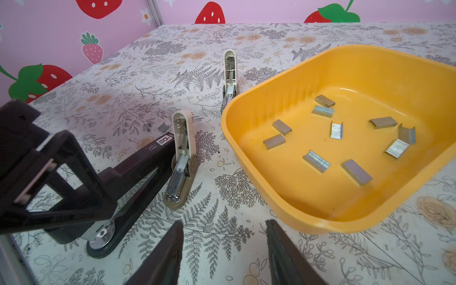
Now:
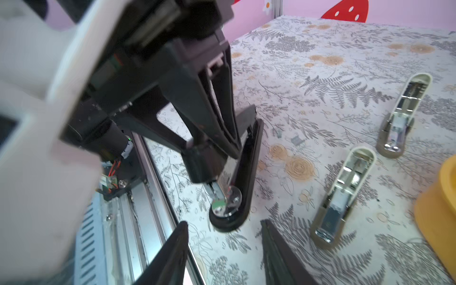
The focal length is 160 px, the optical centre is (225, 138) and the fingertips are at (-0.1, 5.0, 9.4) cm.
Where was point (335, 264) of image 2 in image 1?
[184, 217]
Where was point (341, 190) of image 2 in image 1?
[184, 154]
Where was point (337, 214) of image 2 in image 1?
[180, 174]
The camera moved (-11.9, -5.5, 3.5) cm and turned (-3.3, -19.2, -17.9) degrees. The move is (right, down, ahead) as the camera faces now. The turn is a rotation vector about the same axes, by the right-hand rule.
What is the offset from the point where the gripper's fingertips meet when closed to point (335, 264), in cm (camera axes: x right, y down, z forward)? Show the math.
Same point in image 1: (184, 217)
Lens distortion: small
Without the rotation = (184, 217) rotated by (3.3, 19.2, 17.9) degrees = (219, 195)
Parallax in x = 219 − 335 = -116 px
Pixels from centre = 219 − 225 = -6 px
Depth = (focal length × move right − pixels from centre × move ahead) / parallax = (160 × (-11.9) − (-6) × 3.5) / (-116) = (-1904 − (-21)) / (-116) = -1883 / (-116) = 16.2 cm
Right of the camera ≈ 11.2 cm
Down from the camera ≈ 12.0 cm
Offset = (right, down, depth) − fingertips = (11.2, 12.0, 16.2) − (-0.1, 5.0, 9.4) = (11.3, 7.0, 6.8) cm
If I closed now, would that point be between the fingertips? no
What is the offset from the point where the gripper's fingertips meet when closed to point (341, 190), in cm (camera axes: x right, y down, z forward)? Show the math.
Same point in image 1: (184, 154)
Lens distortion: small
Without the rotation = (184, 154) rotated by (3.3, 19.2, 17.9) degrees = (236, 140)
Parallax in x = 236 − 341 = -105 px
Pixels from centre = 236 − 225 = 11 px
Depth = (focal length × move right − pixels from centre × move ahead) / parallax = (160 × (-11.9) − 11 × 3.5) / (-105) = (-1904 − 38.5) / (-105) = -1942.5 / (-105) = 18.5 cm
Right of the camera ≈ 13.5 cm
Down from the camera ≈ 5.6 cm
Offset = (right, down, depth) − fingertips = (13.5, 5.6, 18.5) − (-0.1, 5.0, 9.4) = (13.6, 0.6, 9.1) cm
If I closed now, would that point be between the fingertips? no
